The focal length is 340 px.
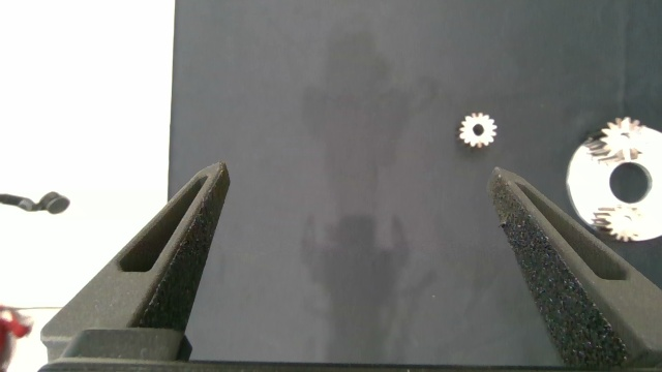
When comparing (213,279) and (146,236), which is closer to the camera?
(146,236)

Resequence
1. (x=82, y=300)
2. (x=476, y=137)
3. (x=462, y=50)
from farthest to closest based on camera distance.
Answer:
(x=462, y=50)
(x=476, y=137)
(x=82, y=300)

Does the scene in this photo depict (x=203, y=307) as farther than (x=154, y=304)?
Yes

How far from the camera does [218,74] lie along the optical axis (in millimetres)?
450

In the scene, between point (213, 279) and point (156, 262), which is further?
point (213, 279)

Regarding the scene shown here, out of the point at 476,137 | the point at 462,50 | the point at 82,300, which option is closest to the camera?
the point at 82,300

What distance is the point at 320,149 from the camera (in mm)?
436

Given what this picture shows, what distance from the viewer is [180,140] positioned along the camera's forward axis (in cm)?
45.0

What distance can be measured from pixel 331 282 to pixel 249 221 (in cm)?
13.1

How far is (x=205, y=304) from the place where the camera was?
1.428ft

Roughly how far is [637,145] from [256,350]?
0.53m

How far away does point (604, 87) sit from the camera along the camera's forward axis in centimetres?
41.4

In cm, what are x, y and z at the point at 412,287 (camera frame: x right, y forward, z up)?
(10.2, 41.9, -12.8)

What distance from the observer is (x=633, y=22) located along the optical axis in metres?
0.42

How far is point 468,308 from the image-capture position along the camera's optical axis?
0.41 m

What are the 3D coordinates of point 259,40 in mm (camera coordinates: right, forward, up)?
(-96, 449, 195)

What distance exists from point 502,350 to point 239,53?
507 millimetres

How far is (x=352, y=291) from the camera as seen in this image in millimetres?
423

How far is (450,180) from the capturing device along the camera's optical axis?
42.2cm

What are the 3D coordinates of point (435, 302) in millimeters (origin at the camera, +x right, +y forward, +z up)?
(130, 415, -145)

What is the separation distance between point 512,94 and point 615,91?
0.12 meters

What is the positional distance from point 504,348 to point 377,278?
0.574ft

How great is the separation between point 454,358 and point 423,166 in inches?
9.42
